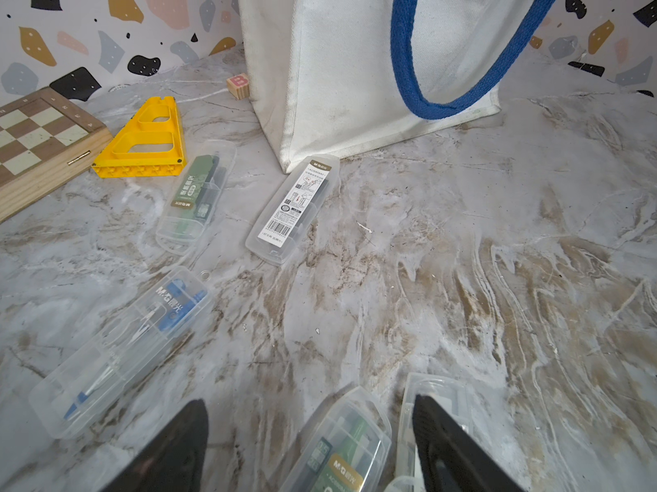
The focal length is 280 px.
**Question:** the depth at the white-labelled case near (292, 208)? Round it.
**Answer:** 26 centimetres

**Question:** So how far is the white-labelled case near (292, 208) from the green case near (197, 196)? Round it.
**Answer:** 9 centimetres

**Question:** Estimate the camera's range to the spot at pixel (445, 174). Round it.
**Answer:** 33 centimetres

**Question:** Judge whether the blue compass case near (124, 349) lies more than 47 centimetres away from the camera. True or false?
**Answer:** false

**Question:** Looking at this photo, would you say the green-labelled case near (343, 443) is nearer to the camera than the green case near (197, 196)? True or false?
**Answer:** true

